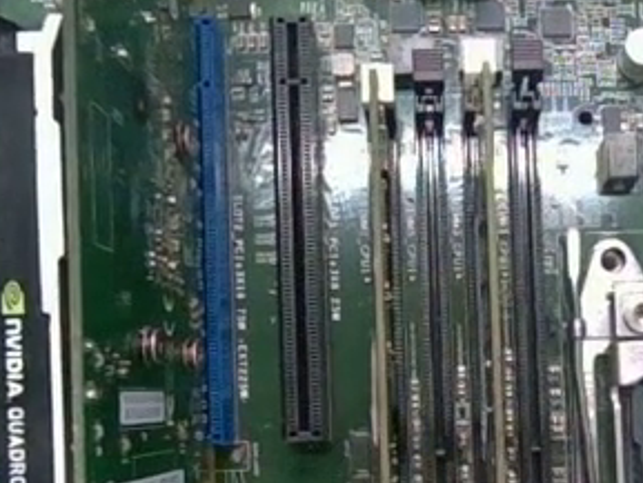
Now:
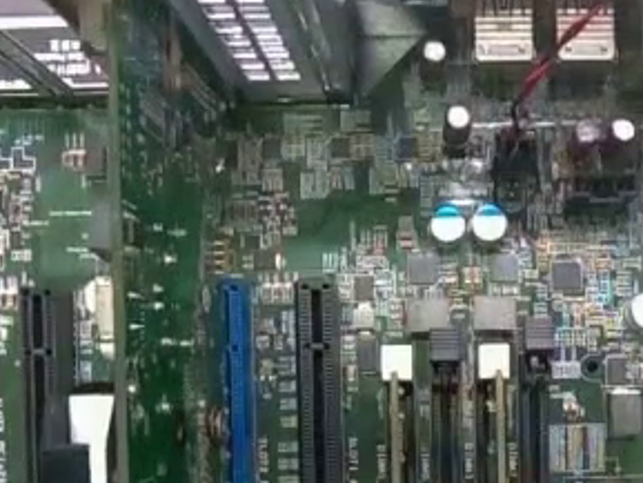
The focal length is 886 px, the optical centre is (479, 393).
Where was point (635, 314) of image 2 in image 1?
[629, 54]
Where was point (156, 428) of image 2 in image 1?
[111, 65]
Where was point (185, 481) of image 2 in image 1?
[146, 156]
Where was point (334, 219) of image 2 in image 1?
out of view
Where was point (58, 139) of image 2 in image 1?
out of view
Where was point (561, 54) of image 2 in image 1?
out of view
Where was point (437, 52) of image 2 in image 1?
out of view
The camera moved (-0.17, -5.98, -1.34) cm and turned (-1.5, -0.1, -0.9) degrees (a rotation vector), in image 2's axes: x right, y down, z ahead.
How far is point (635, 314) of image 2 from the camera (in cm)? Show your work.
In image 1: (629, 54)
Lens distortion: small
Without the rotation = (629, 54) rotated by (1.5, 0.1, 0.9) degrees = (638, 29)
Parallax in y = 29 − 314 = -285 px
Pixels from centre = 29 − 393 = -364 px
Depth = (focal length × move down − pixels from centre × move ahead) ÷ parallax = (886 × (-5.98) − (-364) × (-1.34)) ÷ (-285) = (-5298.28 − 487.76) ÷ (-285) = -5786.04 ÷ (-285) = 20.3 cm
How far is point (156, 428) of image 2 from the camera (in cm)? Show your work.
In image 1: (111, 65)
Lens distortion: small
Without the rotation = (111, 65) rotated by (1.5, 0.1, 0.9) degrees = (114, 33)
Parallax in y = 33 − 428 = -395 px
Pixels from centre = 33 − 393 = -360 px
Depth = (focal length × move down − pixels from centre × move ahead) ÷ parallax = (886 × (-5.98) − (-360) × (-1.34)) ÷ (-395) = (-5298.28 − 482.4) ÷ (-395) = -5780.68 ÷ (-395) = 14.6 cm
